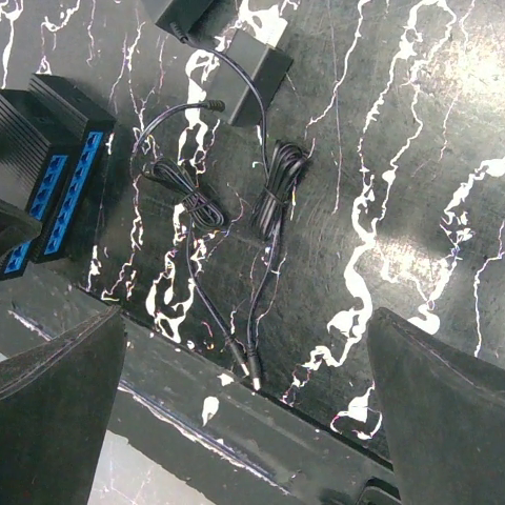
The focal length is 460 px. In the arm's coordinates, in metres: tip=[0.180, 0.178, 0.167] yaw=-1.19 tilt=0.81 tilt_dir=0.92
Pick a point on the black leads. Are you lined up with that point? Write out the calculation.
Black leads: pixel (267, 200)
Going straight down, the gripper lands at: (353, 240)
Gap right in the image ≈ -0.051 m
Gap up in the image ≈ 0.025 m
Image right, in the arm's axes = (cos(yaw), sin(yaw)) = (cos(-1.19), sin(-1.19)) = (0.372, -0.928)
Image up, in the arm's axes = (-sin(yaw), cos(yaw)) = (0.928, 0.372)
Move = gap right · image right + gap up · image up = -0.051 · (0.372, -0.928) + 0.025 · (0.928, 0.372) = (0.004, 0.057) m
Target = tip + move = (0.180, 0.178) + (0.004, 0.057) = (0.184, 0.235) m
Distance to move = √(0.004² + 0.057²) = 0.057 m
Lined up (within 0.02 m)? 0.057 ≥ 0.02, so no
